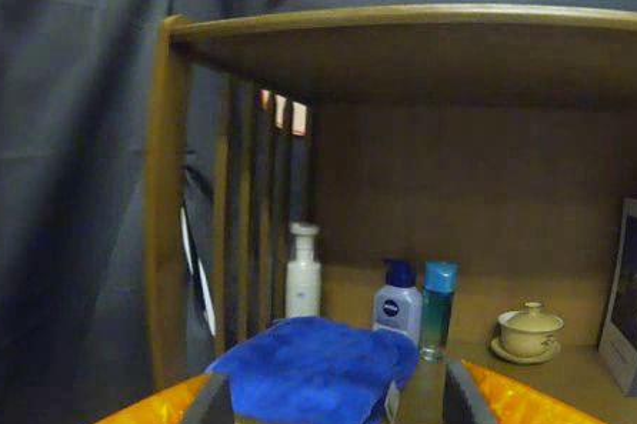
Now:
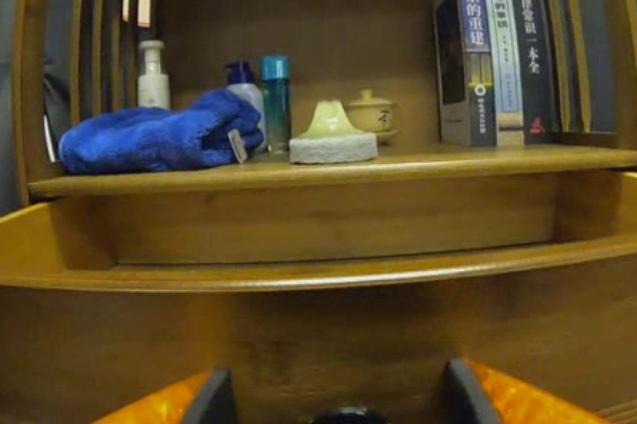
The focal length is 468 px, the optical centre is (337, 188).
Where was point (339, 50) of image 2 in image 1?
[509, 238]
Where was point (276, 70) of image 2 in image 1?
[441, 282]
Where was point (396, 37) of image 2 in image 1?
[575, 230]
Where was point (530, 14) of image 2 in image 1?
out of view
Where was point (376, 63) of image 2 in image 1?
[548, 259]
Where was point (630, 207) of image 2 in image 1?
out of view
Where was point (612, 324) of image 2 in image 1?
out of view
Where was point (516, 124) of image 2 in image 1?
out of view
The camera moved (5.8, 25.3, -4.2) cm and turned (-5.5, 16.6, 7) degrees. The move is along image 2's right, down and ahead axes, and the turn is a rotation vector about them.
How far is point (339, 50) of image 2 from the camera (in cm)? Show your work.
Same point in image 1: (509, 238)
Lens distortion: too large to triangulate
Depth ~ 70.6 cm
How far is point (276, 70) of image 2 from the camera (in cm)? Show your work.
Same point in image 1: (441, 282)
Lens distortion: too large to triangulate
Depth ~ 61.4 cm
